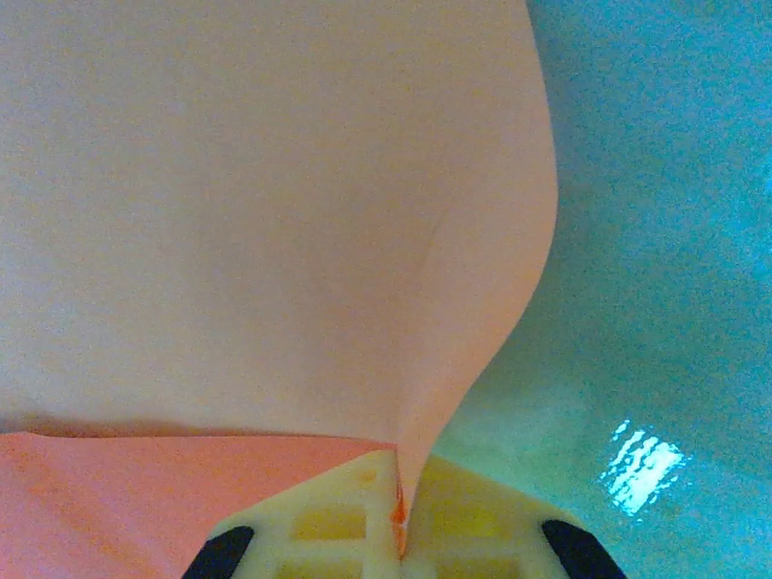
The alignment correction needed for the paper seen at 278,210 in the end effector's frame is 0.02 meters to the left and 0.05 meters up.
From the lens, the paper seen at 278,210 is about 0.09 meters away.
